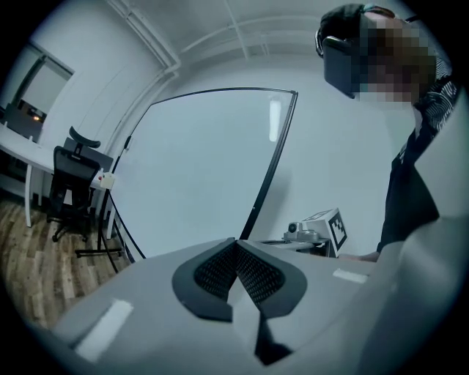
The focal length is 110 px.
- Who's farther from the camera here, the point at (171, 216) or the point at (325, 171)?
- The point at (325, 171).
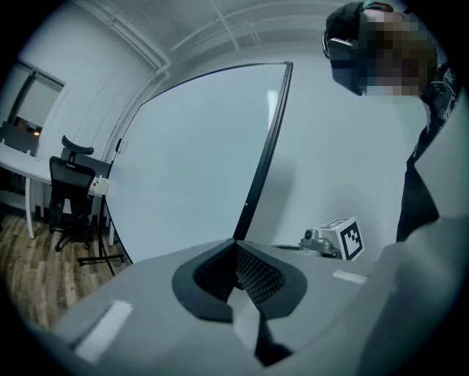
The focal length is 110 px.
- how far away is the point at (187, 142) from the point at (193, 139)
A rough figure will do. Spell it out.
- Three centimetres.
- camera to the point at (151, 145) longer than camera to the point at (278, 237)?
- No.
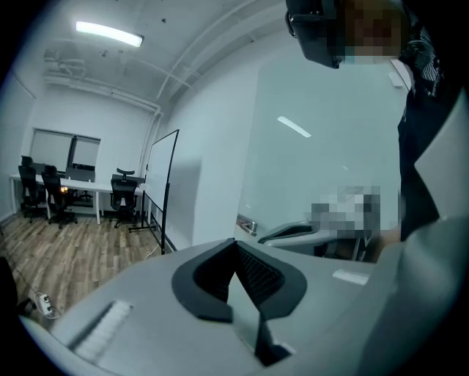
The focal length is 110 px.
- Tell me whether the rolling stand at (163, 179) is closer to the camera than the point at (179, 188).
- Yes.
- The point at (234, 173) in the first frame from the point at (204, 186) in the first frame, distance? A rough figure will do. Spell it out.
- Eleven centimetres.
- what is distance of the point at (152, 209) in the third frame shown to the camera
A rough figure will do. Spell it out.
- Two hundred forty-one centimetres.
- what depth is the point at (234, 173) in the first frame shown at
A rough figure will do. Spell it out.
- Thirty-five centimetres.
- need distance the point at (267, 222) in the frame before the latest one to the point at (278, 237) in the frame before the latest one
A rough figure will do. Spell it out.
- Nine centimetres.
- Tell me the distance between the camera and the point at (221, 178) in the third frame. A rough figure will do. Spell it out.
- One hundred twenty-three centimetres.
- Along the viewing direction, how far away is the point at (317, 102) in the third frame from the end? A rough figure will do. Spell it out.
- Sixty-eight centimetres.
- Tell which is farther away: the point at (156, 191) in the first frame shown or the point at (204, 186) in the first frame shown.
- The point at (156, 191) in the first frame shown.
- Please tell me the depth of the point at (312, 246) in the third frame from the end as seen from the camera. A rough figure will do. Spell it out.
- Fourteen centimetres.
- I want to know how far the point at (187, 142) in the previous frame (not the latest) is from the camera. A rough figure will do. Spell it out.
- Thirty-two centimetres.
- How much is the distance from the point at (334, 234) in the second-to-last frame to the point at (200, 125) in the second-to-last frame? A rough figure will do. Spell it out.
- Forty-two centimetres.
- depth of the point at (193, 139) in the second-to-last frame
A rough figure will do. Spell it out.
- Thirty-one centimetres.
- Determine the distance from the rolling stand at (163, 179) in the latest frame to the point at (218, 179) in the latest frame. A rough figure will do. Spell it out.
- Seventy-one centimetres.
